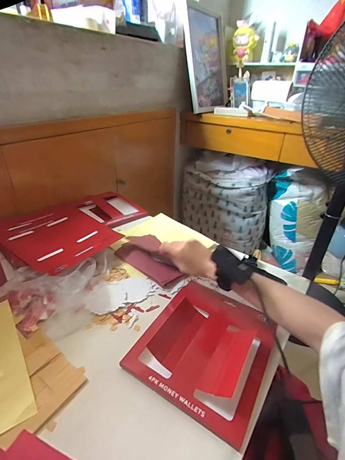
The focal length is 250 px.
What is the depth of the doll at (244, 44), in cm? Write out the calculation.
Endpoints: (248, 22), (237, 62)
True size ≈ 22.5 cm
Apparent size = sqrt((248 - 237)^2 + (62 - 22)^2) = 41 px
Distance from the camera = focal length * true size / apparent size = 250 * 22.5 / 41 = 137.2 cm
